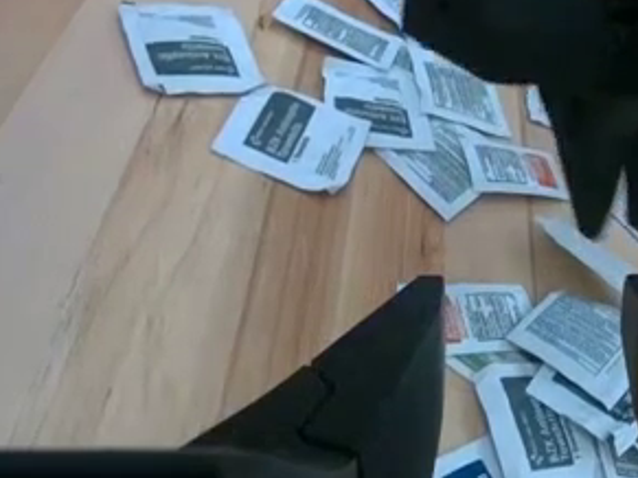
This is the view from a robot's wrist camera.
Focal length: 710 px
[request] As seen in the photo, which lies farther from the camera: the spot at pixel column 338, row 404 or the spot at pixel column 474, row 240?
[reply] The spot at pixel column 474, row 240
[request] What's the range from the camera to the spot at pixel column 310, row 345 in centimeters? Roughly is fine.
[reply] Roughly 26cm
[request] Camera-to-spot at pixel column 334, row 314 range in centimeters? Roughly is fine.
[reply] Roughly 27cm
